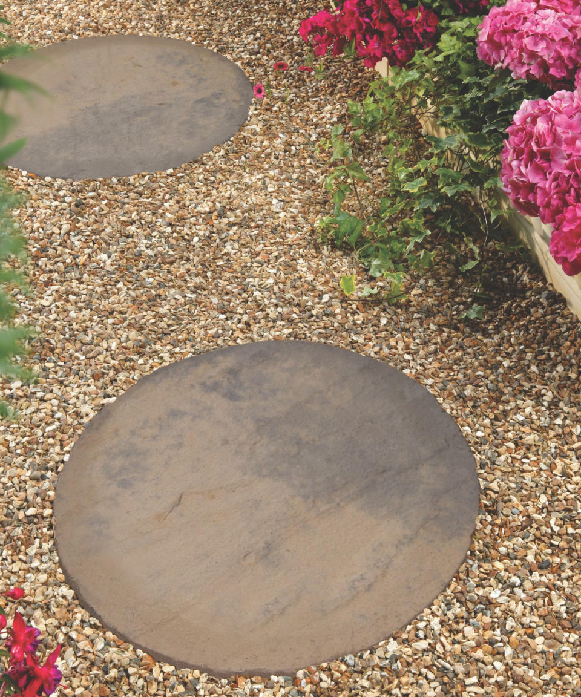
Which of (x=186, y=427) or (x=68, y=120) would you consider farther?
(x=68, y=120)

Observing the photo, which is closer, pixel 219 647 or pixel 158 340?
pixel 219 647

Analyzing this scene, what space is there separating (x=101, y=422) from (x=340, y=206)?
133 cm

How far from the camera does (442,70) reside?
3057 millimetres

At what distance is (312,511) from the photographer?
86.9 inches

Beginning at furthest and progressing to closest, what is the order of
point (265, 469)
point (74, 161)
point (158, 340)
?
point (74, 161) > point (158, 340) > point (265, 469)

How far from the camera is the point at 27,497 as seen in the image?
228cm

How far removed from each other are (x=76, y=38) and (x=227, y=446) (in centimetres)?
312

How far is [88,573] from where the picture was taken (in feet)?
6.80

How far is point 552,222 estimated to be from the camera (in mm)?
2371

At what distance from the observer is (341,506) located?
2217 millimetres

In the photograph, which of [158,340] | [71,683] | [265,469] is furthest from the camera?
[158,340]

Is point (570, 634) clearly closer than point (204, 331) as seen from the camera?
Yes

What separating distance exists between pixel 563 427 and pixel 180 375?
1.26m

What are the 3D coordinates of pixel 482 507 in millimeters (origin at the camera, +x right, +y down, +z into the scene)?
(554, 461, 2227)

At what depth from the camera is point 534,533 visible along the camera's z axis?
217 centimetres

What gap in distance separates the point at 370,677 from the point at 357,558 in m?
0.32

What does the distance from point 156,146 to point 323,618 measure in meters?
2.45

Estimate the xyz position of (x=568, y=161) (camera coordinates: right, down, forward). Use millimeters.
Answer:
(832, -559, 2303)

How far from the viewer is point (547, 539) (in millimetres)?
2156

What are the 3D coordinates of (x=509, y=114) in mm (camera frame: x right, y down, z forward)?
(787, -843, 2768)

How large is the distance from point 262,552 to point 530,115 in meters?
1.58

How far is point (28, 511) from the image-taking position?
2.24 metres
